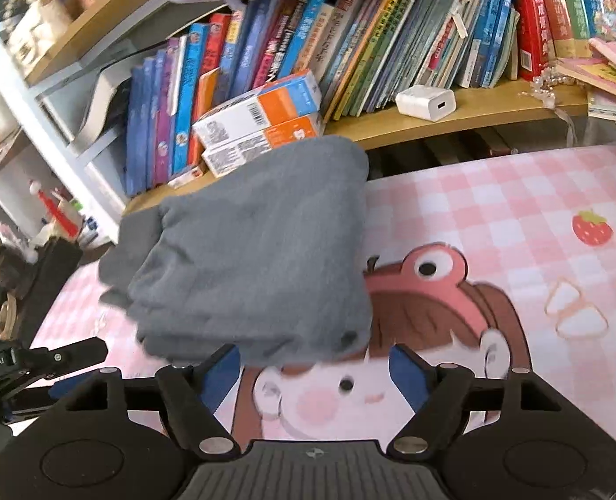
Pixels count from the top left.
The surface at column 471, row 304 or the wooden bookshelf seen at column 457, row 114: which one is farther away from the camera?
the wooden bookshelf seen at column 457, row 114
At what distance from the camera does the white charger seen at column 426, row 103 appear? Report lengths in millimetres. Roughly is fine.
292mm
Please estimate how far the white charger seen at column 426, row 103 lies from the surface at column 297, row 61. Report lengths in millimetres. Roughly is fine.
154mm
which one closer to camera, the surface at column 530, row 330 or the surface at column 418, row 178?
the surface at column 530, row 330
Say the depth of the surface at column 297, row 61. Report lengths in millimetres. Roughly is fine.
336mm
So how far away from us is the surface at column 277, row 206 in this picture? Report lengths in millimetres. Roughly is fine.
240mm
How far does the camera sit from the surface at column 419, row 479? Report lengths in millimetres. Roughly is fine.
45mm
Please tell me the depth of the surface at column 436, row 51 as seen from the camera. Report lengths in millimetres. Roughly is fine.
303mm
